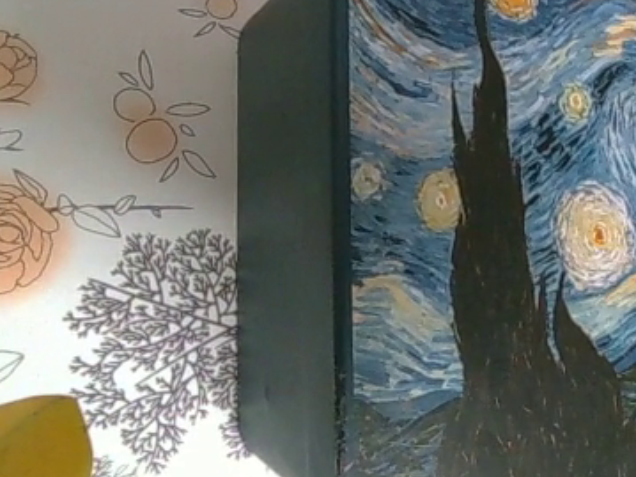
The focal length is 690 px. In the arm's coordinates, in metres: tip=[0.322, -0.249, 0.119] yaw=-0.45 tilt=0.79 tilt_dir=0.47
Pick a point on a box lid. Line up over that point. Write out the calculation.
Box lid: at (608, 222)
Where the gripper would land: (337, 390)
Error right in the image ≈ 0.063 m
Error up in the image ≈ 0.030 m
Image right, in the arm's axes = (cos(yaw), sin(yaw)) = (cos(-0.45), sin(-0.45)) = (0.900, -0.435)
Image up, in the arm's axes = (-sin(yaw), cos(yaw)) = (0.435, 0.900)
Move = error right * image right + error up * image up = 0.063 * (0.900, -0.435) + 0.030 * (0.435, 0.900) = (0.070, 0.000) m
Target = tip + move = (0.322, -0.249) + (0.070, 0.000) = (0.392, -0.249) m
Length of the move = sqrt(0.070^2 + 0.000^2) = 0.070 m
Lined up already (within 0.02 m)? 0.070 >= 0.02, so no
